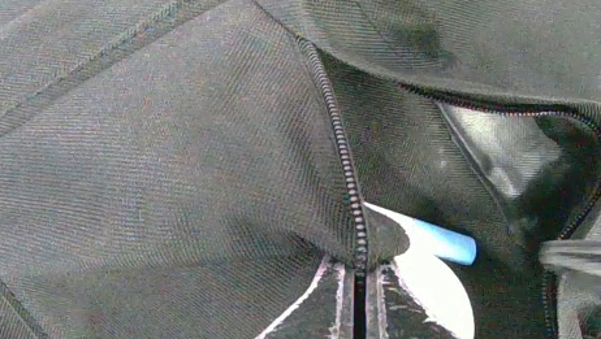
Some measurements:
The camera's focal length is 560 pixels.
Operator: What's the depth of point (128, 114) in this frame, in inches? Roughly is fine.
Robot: 7 inches
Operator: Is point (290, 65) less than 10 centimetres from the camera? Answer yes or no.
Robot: No
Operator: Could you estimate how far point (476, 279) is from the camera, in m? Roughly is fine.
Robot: 0.23 metres
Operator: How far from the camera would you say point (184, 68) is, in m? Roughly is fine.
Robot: 0.17 metres
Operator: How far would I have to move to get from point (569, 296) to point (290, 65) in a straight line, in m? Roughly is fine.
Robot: 0.13 metres
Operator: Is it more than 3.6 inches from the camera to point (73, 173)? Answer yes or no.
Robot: Yes
